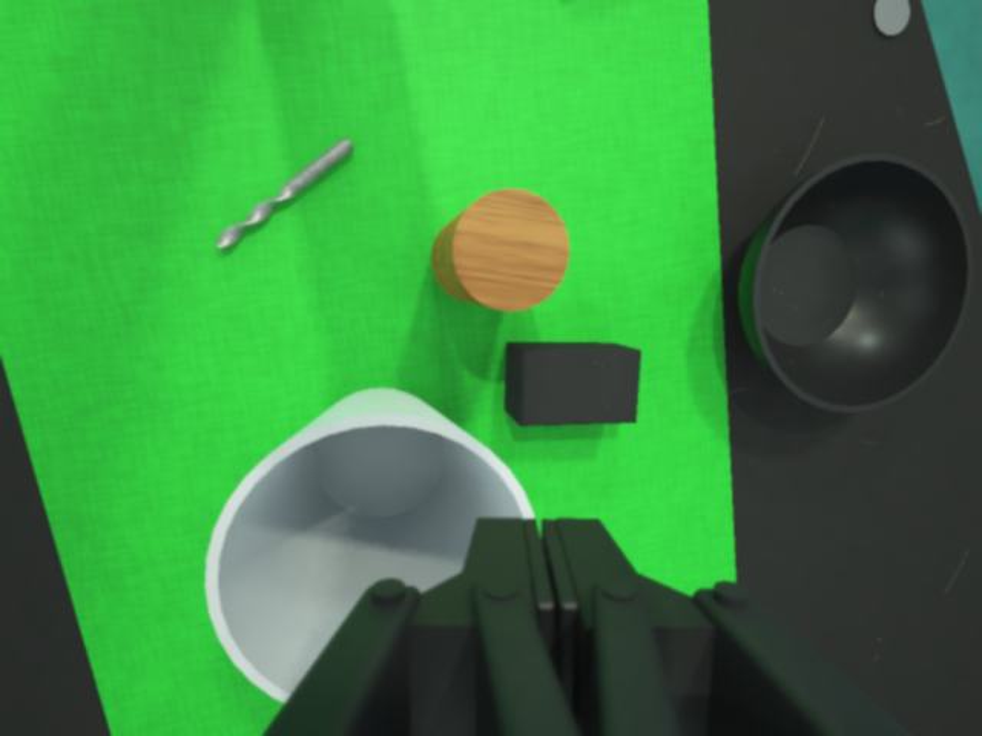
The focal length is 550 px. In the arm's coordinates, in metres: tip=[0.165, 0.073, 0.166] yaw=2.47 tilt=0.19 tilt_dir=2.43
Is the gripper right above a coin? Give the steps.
Coin: at (890, 16)
Spot straight below the gripper: (476, 454)
Gap right in the picture ≈ 0.221 m
Gap up in the picture ≈ 0.186 m
Picture right, in the arm's axes = (cos(yaw), sin(yaw)) = (cos(2.47), sin(2.47)) = (-0.783, 0.622)
Picture up, in the arm's axes = (-sin(yaw), cos(yaw)) = (-0.622, -0.783)
Move = gap right · picture right + gap up · picture up = 0.221 · (-0.783, 0.622) + 0.186 · (-0.622, -0.783) = (-0.289, -0.008) m
New position = tip + move = (0.165, 0.073) + (-0.289, -0.008) = (-0.124, 0.065) m
Length of the move = √((-0.289)² + (-0.008)²) = 0.289 m
Lined up (within 0.02 m)? 0.289 ≥ 0.02, so no
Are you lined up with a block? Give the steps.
Block: at (571, 382)
Spot straight below the gripper: (476, 454)
Gap right in the picture ≈ 0.051 m
Gap up in the picture ≈ 0.011 m
Picture right, in the arm's axes = (cos(yaw), sin(yaw)) = (cos(2.47), sin(2.47)) = (-0.783, 0.622)
Picture up, in the arm's axes = (-sin(yaw), cos(yaw)) = (-0.622, -0.783)
Move = gap right · picture right + gap up · picture up = 0.051 · (-0.783, 0.622) + 0.011 · (-0.622, -0.783) = (-0.047, 0.023) m
New position = tip + move = (0.165, 0.073) + (-0.047, 0.023) = (0.118, 0.096) m
Length of the move = √((-0.047)² + 0.023²) = 0.052 m
Lined up (within 0.02 m)? 0.052 ≥ 0.02, so no
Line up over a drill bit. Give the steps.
Drill bit: at (287, 190)
Spot straight below the gripper: (476, 454)
Gap right in the picture ≈ -0.065 m
Gap up in the picture ≈ 0.090 m
Picture right, in the arm's axes = (cos(yaw), sin(yaw)) = (cos(2.47), sin(2.47)) = (-0.783, 0.622)
Picture up, in the arm's axes = (-sin(yaw), cos(yaw)) = (-0.622, -0.783)
Move = gap right · picture right + gap up · picture up = -0.065 · (-0.783, 0.622) + 0.090 · (-0.622, -0.783) = (-0.005, -0.111) m
New position = tip + move = (0.165, 0.073) + (-0.005, -0.111) = (0.160, -0.038) m
Length of the move = √((-0.005)² + (-0.111)²) = 0.111 m
Lined up already (within 0.02 m)? 0.111 ≥ 0.02, so no
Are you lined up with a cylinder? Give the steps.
Cylinder: at (502, 252)
Spot straight below the gripper: (476, 454)
Gap right in the picture ≈ 0.011 m
Gap up in the picture ≈ 0.064 m
Picture right, in the arm's axes = (cos(yaw), sin(yaw)) = (cos(2.47), sin(2.47)) = (-0.783, 0.622)
Picture up, in the arm's axes = (-sin(yaw), cos(yaw)) = (-0.622, -0.783)
Move = gap right · picture right + gap up · picture up = 0.011 · (-0.783, 0.622) + 0.064 · (-0.622, -0.783) = (-0.048, -0.043) m
New position = tip + move = (0.165, 0.073) + (-0.048, -0.043) = (0.117, 0.030) m
Length of the move = √((-0.048)² + (-0.043)²) = 0.064 m
Lined up (within 0.02 m)? 0.064 ≥ 0.02, so no
